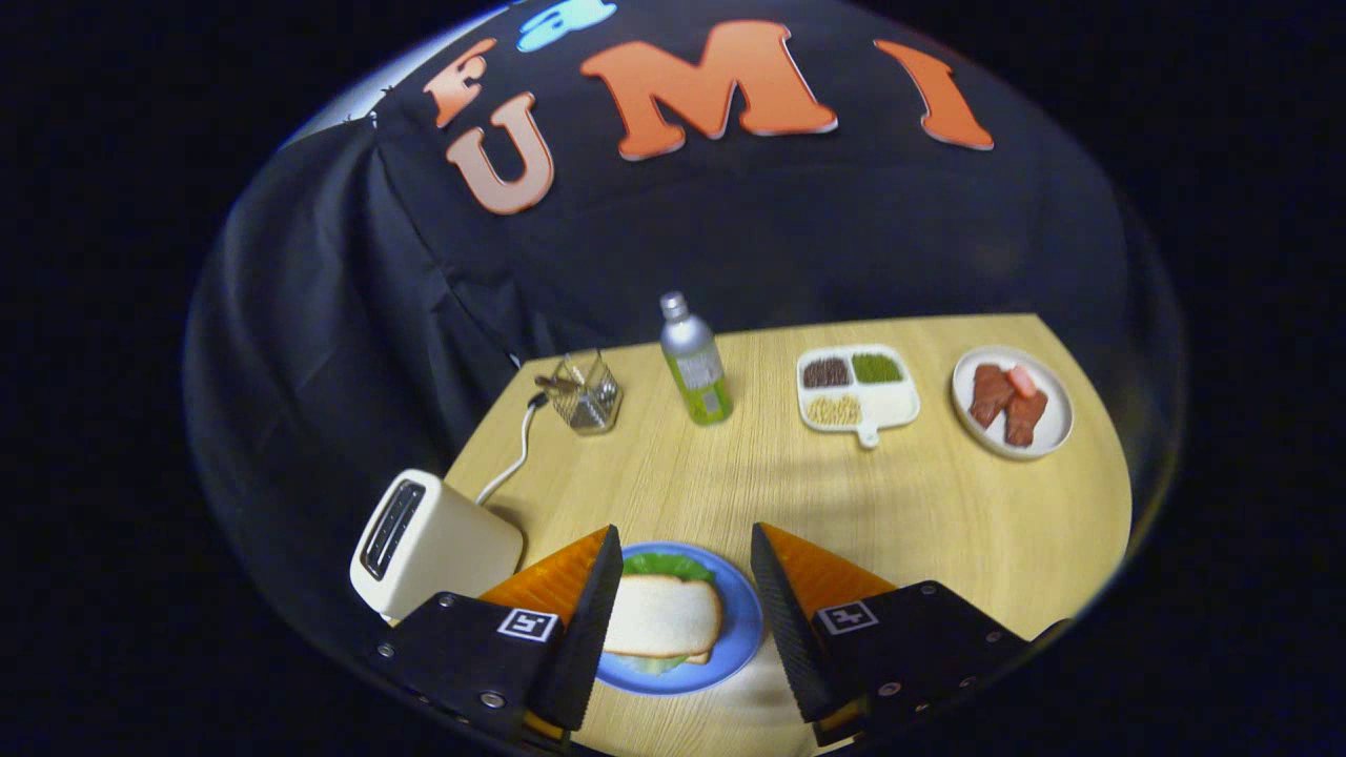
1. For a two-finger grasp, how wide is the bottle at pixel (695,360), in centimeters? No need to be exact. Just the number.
6
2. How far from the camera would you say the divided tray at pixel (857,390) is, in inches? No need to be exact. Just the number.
17
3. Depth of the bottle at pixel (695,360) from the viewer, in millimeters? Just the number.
388
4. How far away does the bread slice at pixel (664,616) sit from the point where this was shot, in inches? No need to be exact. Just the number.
10
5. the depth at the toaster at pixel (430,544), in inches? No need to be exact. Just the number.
10
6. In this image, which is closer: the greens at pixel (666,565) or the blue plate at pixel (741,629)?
blue plate
